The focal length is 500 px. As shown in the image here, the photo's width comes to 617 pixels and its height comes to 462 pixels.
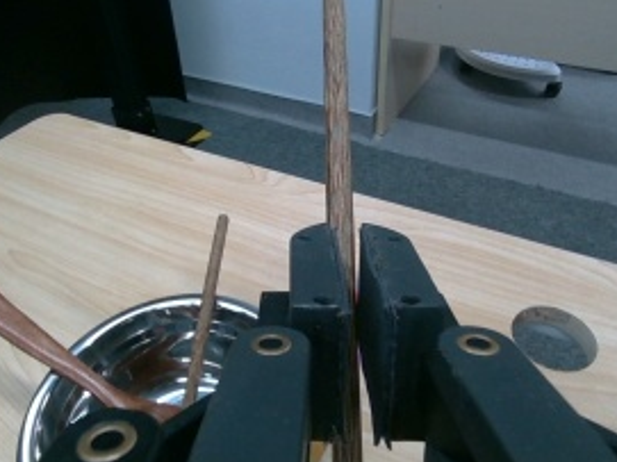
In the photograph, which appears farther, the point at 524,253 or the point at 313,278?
the point at 524,253

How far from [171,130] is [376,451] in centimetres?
158.8

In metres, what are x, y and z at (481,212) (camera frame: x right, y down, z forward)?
(0.458, -0.048, 1.312)

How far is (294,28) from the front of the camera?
1.517 m

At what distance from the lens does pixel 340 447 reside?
82 mm

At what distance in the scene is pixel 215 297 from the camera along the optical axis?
27.6cm

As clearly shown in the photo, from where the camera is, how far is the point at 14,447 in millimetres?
268

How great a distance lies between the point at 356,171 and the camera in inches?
57.93

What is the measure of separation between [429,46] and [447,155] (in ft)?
1.636

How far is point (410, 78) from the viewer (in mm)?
1703

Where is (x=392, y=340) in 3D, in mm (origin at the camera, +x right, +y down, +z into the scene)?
(13, 17, 76)

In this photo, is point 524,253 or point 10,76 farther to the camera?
point 10,76

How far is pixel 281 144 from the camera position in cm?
160.0

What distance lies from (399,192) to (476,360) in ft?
4.442

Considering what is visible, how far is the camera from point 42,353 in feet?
0.794

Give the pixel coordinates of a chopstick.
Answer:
[338,108]

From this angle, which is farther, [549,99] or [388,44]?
[549,99]

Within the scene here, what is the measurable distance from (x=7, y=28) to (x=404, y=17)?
1.085 m
